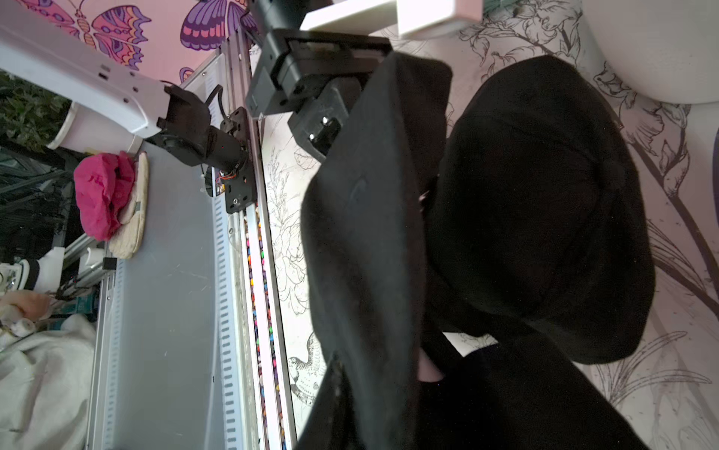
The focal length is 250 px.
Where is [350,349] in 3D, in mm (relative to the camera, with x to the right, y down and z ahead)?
(-1, 37, 77)

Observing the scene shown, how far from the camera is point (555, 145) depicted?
0.159 metres

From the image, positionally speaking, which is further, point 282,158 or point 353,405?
point 282,158

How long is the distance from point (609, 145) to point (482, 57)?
0.683 ft

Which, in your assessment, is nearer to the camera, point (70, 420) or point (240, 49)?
point (240, 49)

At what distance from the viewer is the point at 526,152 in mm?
165

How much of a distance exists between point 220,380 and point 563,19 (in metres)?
0.639

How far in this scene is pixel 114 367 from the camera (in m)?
0.564

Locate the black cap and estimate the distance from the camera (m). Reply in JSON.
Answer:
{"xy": [545, 218], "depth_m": 0.161}

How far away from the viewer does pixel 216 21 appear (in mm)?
568

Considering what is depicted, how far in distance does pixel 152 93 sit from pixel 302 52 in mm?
318

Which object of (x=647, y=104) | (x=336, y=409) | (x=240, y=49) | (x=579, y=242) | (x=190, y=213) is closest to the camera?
(x=336, y=409)

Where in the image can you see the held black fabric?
(365, 241)

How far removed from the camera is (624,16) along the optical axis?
226 mm

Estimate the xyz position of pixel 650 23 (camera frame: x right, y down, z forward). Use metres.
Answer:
(0.257, -0.158, 0.217)

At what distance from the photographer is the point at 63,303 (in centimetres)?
74.8

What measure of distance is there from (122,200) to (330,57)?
73.8cm

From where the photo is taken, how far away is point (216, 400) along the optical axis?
15.88 inches

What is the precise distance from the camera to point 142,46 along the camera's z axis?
57.6 cm
